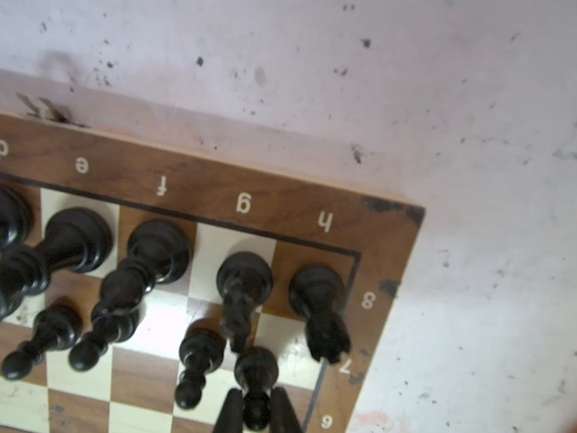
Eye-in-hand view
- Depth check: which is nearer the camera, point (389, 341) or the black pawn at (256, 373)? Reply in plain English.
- The black pawn at (256, 373) is nearer.
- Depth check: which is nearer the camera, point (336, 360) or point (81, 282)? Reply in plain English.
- Point (336, 360) is nearer.
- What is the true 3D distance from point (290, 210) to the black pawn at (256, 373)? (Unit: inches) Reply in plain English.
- It comes to 1.9 inches.
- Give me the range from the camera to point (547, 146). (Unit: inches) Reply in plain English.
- Its depth is about 4.2 inches.
